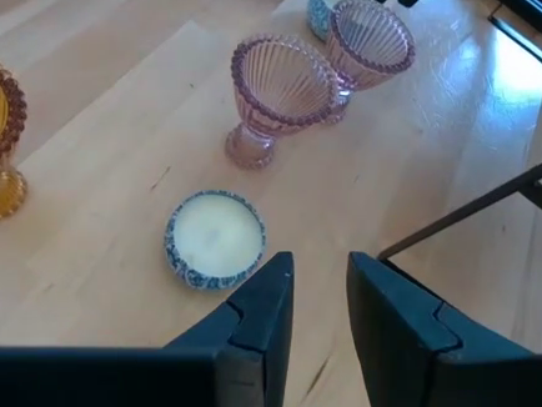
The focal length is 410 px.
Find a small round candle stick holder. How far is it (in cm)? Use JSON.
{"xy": [284, 74], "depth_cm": 27.3}
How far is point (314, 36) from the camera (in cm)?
39.9
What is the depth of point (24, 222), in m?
0.25
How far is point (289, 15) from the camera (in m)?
0.40
